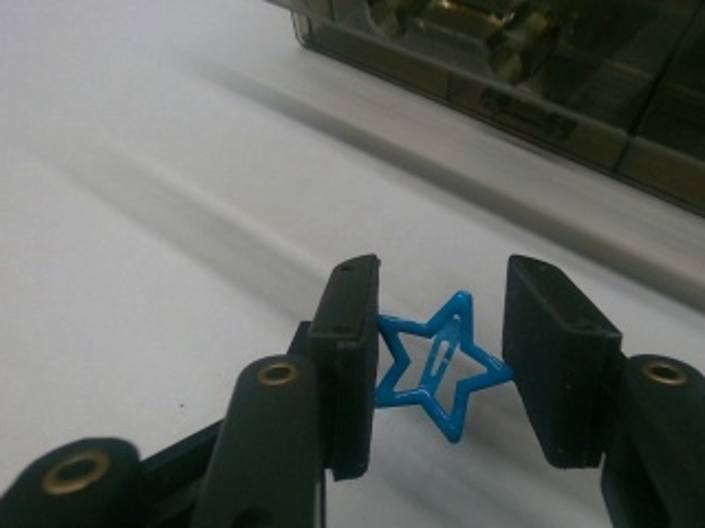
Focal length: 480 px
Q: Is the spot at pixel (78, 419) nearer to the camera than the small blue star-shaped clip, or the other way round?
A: the small blue star-shaped clip
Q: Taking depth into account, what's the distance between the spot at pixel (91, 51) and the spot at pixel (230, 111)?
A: around 9 cm
